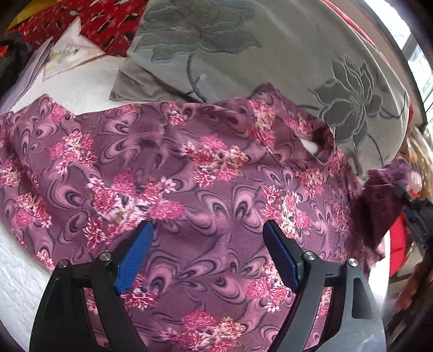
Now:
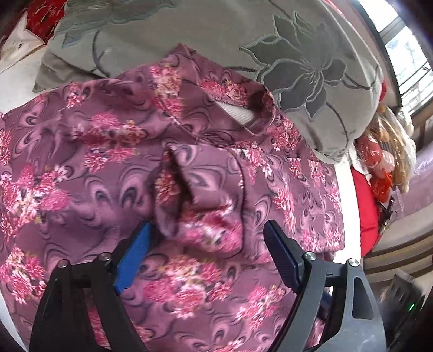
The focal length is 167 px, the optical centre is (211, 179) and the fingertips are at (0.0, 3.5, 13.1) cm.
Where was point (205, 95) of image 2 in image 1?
[292, 132]
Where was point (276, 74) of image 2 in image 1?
[333, 111]
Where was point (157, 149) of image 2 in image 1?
[256, 172]
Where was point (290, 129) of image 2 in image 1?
[341, 158]
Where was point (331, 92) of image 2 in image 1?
[371, 124]
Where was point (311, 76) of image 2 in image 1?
[357, 112]
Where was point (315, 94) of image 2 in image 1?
[359, 127]
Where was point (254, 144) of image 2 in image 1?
[317, 171]
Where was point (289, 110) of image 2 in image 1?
[341, 141]
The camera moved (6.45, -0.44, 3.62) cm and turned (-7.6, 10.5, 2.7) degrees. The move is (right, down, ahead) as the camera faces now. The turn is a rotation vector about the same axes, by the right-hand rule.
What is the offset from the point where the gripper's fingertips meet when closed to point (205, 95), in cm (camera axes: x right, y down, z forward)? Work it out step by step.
Same point in image 1: (292, 132)
Lens distortion: too large to triangulate
Depth by eye ≈ 14.6 cm
Right of the camera ≈ -0.5 cm
Down from the camera ≈ -7.9 cm
From the fingertips = (right, down, depth) − fingertips = (-0.5, -7.9, 14.6) − (0.0, 3.5, 13.1) = (-0.5, -11.4, 1.5) cm
Between the fingers? no
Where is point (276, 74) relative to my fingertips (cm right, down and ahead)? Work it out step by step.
Same point in image 1: (333, 111)
Lens distortion: too large to triangulate
Depth by eye ≈ 17.5 cm
Right of the camera ≈ 8.6 cm
Down from the camera ≈ -13.7 cm
From the fingertips = (right, down, depth) − fingertips = (8.6, -13.7, 17.5) − (0.0, 3.5, 13.1) = (8.6, -17.2, 4.4) cm
Between the fingers? no
